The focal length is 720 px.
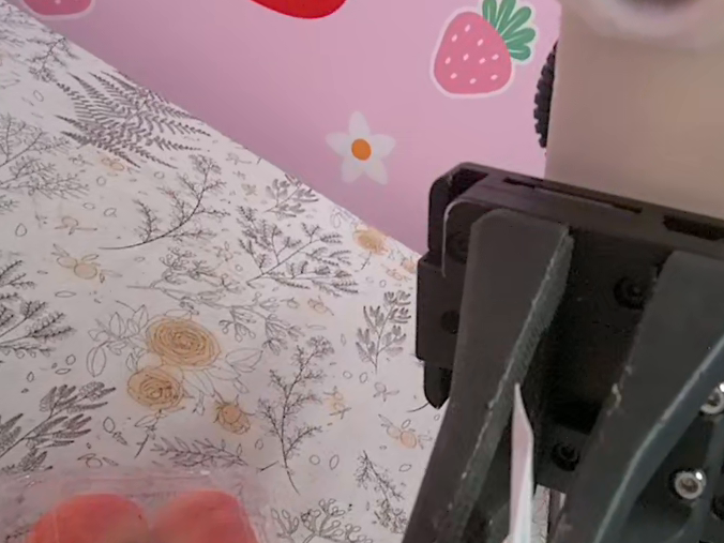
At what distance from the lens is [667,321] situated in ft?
0.402

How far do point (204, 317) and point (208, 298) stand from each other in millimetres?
20

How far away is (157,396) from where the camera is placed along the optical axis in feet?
1.306

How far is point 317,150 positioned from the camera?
68.2 centimetres

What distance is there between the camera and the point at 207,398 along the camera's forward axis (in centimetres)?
41.0

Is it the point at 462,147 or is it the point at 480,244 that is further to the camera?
the point at 462,147

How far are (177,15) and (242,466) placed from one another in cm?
42.8

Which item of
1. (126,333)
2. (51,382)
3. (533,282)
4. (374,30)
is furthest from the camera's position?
(374,30)

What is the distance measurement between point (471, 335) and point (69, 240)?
1.259 ft

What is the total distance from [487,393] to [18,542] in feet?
0.835

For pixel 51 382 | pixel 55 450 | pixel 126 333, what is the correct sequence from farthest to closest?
pixel 126 333
pixel 51 382
pixel 55 450

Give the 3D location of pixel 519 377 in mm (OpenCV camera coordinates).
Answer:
(29, 18, 127)

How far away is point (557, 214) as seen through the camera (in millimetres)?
151

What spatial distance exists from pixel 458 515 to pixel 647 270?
0.208 ft

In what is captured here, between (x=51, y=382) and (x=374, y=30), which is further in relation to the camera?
(x=374, y=30)

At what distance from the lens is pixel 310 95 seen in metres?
0.666

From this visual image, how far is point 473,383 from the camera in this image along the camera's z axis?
12.4cm

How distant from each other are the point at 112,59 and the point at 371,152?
0.234m

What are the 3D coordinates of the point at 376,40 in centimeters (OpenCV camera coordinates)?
(1.9, -17.6, 62.8)

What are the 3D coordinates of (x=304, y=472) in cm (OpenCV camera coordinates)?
(-2.7, 10.1, 39.0)

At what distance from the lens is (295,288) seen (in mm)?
518

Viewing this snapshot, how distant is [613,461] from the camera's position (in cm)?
10.9
